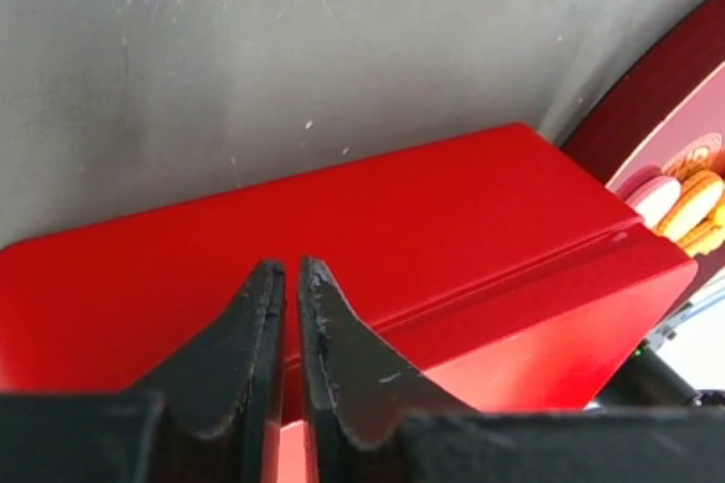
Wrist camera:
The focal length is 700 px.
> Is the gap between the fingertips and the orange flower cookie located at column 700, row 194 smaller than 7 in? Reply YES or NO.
NO
